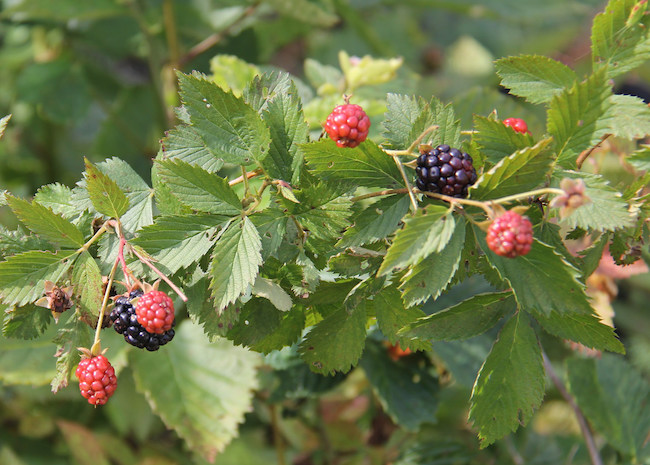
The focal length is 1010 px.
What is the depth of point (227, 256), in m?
0.299
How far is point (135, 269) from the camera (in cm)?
30.8
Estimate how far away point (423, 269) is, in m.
0.292
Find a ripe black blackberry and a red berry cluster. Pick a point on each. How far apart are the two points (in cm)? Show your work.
Ripe black blackberry: pixel (135, 328), depth ≈ 30.3 cm
Red berry cluster: pixel (96, 379), depth ≈ 30.5 cm
Offset across the image ≈ 2.0 cm
Depth offset = 30.5 - 30.3 = 0.2 cm
Distance = sqrt(offset across the image^2 + depth offset^2) = sqrt(2.0^2 + 0.2^2) = 2.0 cm
